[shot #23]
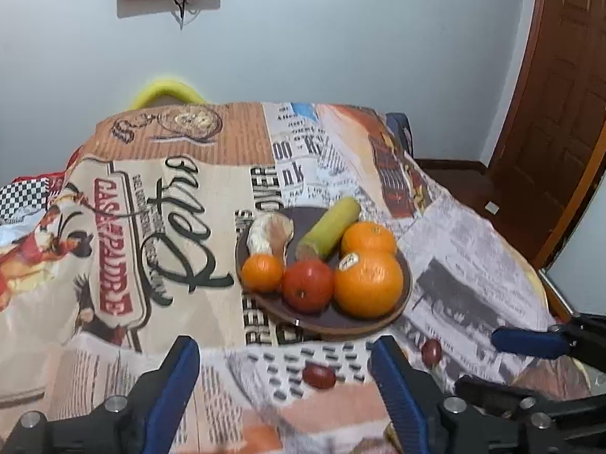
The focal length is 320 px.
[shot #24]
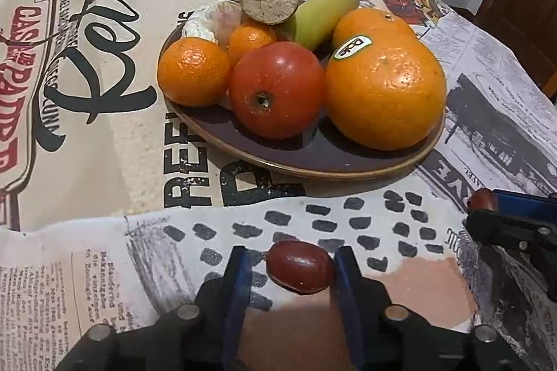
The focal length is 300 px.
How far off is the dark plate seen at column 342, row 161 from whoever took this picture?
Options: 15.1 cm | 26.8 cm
15.1 cm
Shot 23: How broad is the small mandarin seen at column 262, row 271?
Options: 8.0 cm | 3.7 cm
3.7 cm
